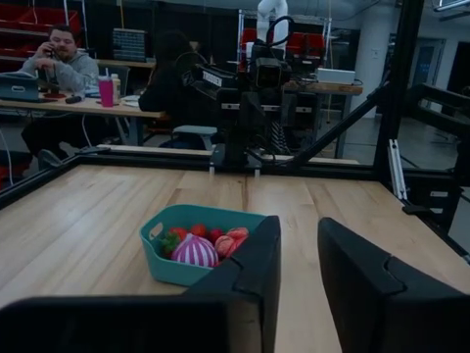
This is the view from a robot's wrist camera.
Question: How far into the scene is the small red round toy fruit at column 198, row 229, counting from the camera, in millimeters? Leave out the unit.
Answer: 421

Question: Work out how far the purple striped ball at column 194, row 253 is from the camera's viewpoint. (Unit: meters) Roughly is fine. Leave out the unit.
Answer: 0.37

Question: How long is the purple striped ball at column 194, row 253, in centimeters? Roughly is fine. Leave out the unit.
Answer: 5

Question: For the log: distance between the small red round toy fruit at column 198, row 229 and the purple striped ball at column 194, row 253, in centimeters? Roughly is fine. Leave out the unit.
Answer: 6

